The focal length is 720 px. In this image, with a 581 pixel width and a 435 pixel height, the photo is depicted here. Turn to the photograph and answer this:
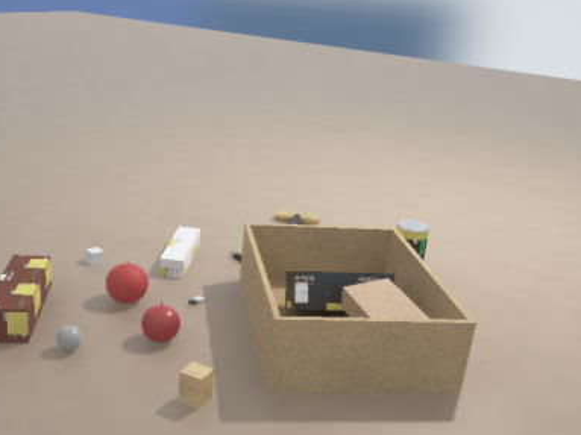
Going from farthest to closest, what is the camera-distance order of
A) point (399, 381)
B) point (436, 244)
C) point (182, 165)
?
point (182, 165) > point (436, 244) > point (399, 381)

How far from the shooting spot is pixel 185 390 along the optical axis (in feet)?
3.25

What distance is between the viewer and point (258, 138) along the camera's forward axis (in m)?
2.60

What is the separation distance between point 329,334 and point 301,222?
0.75 meters

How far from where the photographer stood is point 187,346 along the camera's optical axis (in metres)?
1.15

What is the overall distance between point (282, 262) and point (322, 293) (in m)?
0.20

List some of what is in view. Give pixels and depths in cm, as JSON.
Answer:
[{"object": "box", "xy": [17, 299], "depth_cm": 111.6}, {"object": "block", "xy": [196, 385], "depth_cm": 98.0}]

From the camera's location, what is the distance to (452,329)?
106.6 centimetres

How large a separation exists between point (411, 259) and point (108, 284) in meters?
0.54

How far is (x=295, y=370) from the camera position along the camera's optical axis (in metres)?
1.05

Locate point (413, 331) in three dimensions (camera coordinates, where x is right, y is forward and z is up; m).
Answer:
(0.179, 1.056, -0.166)

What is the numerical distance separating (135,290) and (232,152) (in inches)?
46.86

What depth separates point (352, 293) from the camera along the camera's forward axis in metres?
1.18

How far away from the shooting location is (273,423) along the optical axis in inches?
38.42

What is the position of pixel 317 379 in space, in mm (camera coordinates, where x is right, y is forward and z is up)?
(41, 1058, -240)

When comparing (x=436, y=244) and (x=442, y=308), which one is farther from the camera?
(x=436, y=244)

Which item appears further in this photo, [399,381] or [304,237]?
[304,237]

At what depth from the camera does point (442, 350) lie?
3.529 feet
